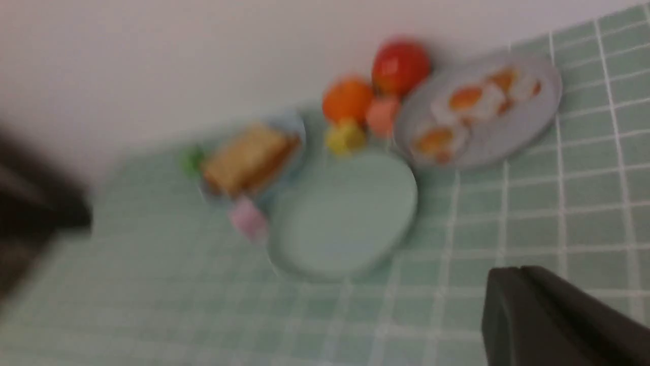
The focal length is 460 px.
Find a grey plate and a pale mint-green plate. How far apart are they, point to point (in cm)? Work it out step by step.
Grey plate: at (499, 136), depth ≈ 48.1 cm
Pale mint-green plate: at (342, 219), depth ≈ 52.6 cm
Difference across the image ≈ 18.6 cm
Depth difference = 52.6 - 48.1 = 4.5 cm
Total distance = sqrt(difference across the image^2 + depth difference^2) = sqrt(18.6^2 + 4.5^2) = 19.1 cm
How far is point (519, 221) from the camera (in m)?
0.411
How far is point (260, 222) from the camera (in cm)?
57.4
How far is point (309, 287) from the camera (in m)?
0.487
